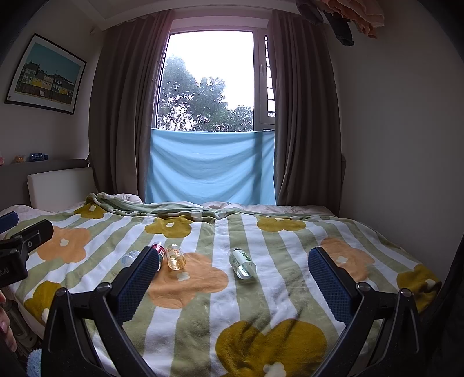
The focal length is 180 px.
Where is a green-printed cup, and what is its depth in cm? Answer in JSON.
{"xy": [242, 263], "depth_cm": 48.0}
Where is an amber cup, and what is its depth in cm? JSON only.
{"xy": [175, 257], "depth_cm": 57.4}
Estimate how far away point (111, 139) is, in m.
1.104
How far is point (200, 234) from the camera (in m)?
0.792
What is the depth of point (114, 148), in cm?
112.1
